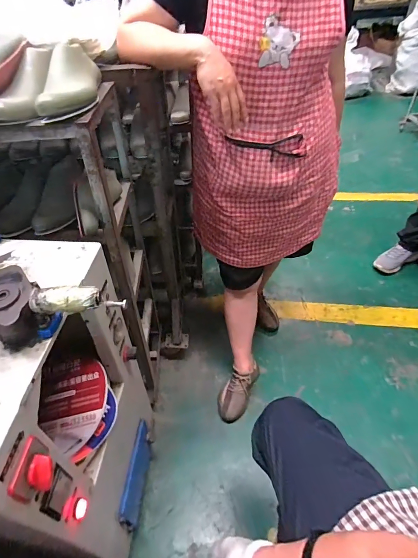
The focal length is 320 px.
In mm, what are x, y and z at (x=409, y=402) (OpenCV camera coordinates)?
(740, 449, 1332)

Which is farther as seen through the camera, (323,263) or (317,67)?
(323,263)

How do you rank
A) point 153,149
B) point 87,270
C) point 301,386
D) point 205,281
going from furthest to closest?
1. point 205,281
2. point 301,386
3. point 153,149
4. point 87,270

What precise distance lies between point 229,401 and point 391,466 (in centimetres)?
54.8

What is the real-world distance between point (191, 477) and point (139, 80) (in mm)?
1193

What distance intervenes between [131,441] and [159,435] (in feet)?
1.02

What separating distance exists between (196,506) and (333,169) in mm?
1131

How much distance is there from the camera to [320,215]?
3.533 ft

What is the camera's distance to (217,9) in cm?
62.1

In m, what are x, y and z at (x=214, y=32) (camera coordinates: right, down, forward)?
(0.009, -0.538, 0.641)

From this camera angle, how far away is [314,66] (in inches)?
27.92

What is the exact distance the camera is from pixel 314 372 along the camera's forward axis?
1402mm

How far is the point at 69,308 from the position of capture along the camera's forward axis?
0.40 meters

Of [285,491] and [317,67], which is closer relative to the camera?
[285,491]

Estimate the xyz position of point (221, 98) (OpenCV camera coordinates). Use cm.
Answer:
(2.3, -38.7, 64.3)

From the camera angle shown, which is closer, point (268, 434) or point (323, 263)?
point (268, 434)

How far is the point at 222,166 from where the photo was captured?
834mm

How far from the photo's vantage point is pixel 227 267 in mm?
1116

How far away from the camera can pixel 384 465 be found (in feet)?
3.86

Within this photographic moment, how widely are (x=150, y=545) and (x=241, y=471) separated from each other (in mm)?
345

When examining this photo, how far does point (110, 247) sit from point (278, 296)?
1.12 meters

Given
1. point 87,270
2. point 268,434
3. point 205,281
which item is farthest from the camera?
point 205,281

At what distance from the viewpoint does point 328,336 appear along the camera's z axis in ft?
4.89
